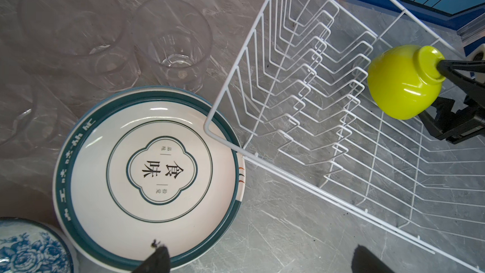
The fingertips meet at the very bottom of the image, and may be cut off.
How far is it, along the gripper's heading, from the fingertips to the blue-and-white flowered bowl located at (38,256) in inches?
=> 2.9 inches
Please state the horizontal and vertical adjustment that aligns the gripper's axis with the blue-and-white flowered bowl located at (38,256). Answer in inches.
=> left by 9.4 inches, down by 3.9 inches
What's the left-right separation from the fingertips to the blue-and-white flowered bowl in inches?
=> left by 9.4 inches
